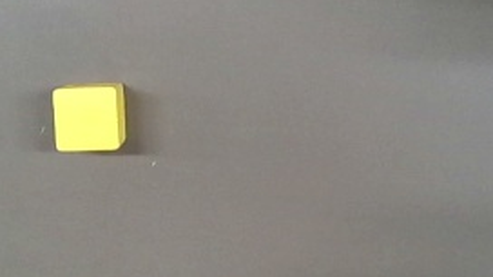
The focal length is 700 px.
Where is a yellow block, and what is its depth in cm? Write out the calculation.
Location: (89, 109)
Edges: (55, 117), (124, 117)
Span in pixels = 124 − 55 = 69 px
Physical span ≈ 5.4 cm
Distance from the camera = focal length × physical span / span in pixels = 700 × 5.4 / 69 = 54.8 cm
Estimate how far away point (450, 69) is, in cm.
58.4
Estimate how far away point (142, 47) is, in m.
0.589
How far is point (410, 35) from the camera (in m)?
0.581
